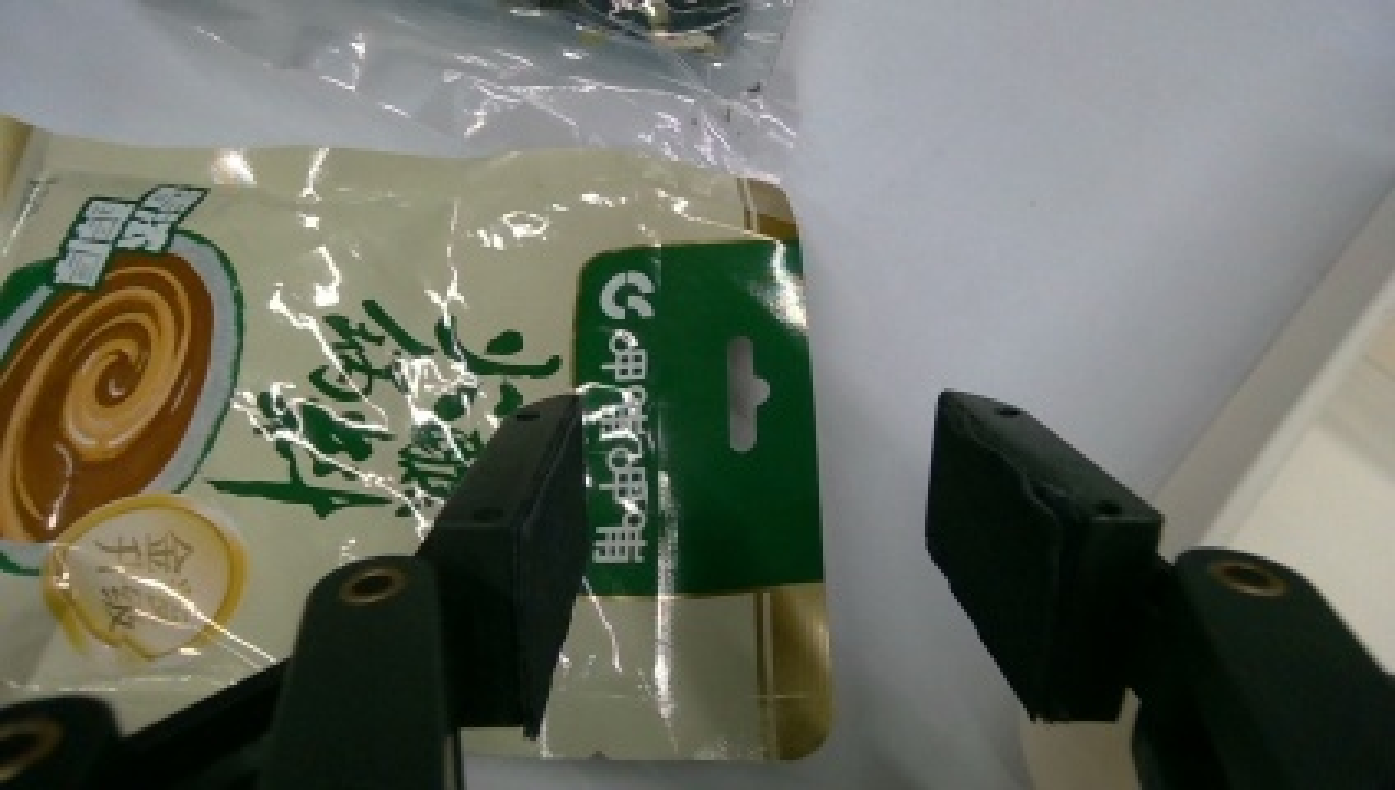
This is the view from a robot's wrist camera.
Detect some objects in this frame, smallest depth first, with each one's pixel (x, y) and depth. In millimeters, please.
1. beige green snack bag: [238, 380]; 136 mm
2. clear plastic package: [498, 77]; 181 mm

